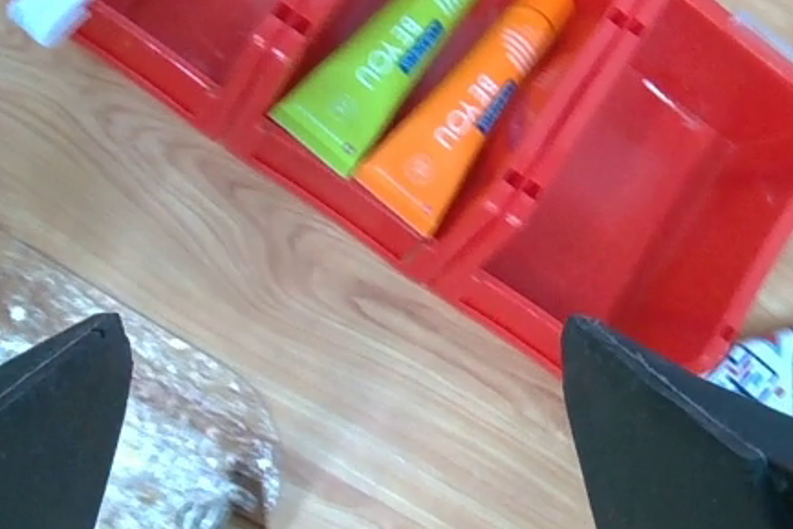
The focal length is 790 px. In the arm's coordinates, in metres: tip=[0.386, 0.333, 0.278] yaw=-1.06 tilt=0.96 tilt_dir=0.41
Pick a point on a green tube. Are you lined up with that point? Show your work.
Green tube: pixel (337, 108)
Going straight down, the gripper lands at: (271, 315)
Offset right in the picture ≈ 0.030 m
Offset up in the picture ≈ 0.097 m
Picture right, in the arm's axes = (cos(yaw), sin(yaw)) = (cos(-1.06), sin(-1.06)) = (0.489, -0.872)
Picture up, in the arm's axes = (-sin(yaw), cos(yaw)) = (0.872, 0.489)
Move = offset right * picture right + offset up * picture up = 0.030 * (0.489, -0.872) + 0.097 * (0.872, 0.489) = (0.099, 0.021) m
Goal = tip + move = (0.386, 0.333) + (0.099, 0.021) = (0.485, 0.354) m
Length of the move = sqrt(0.099^2 + 0.021^2) = 0.101 m
Lined up (within 0.02 m)? 0.101 >= 0.02, so no
